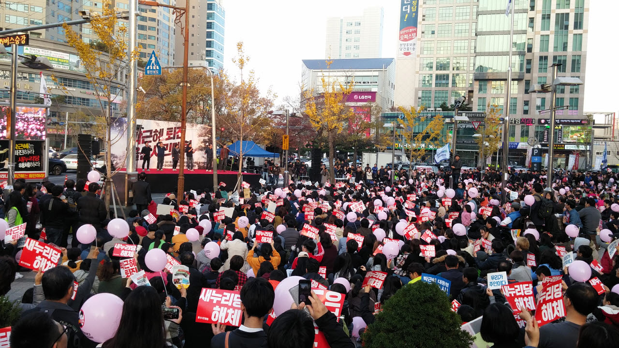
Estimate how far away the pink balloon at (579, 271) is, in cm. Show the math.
Endpoints: (568, 271), (591, 271)
Physical size ~ 29.7 cm
Apparent size = 591 - 568 = 23 px
Focal length ~ 460 px
Distance from the camera = focal length * physical size / apparent size = 460 * 29.7 / 23 = 594.0 cm
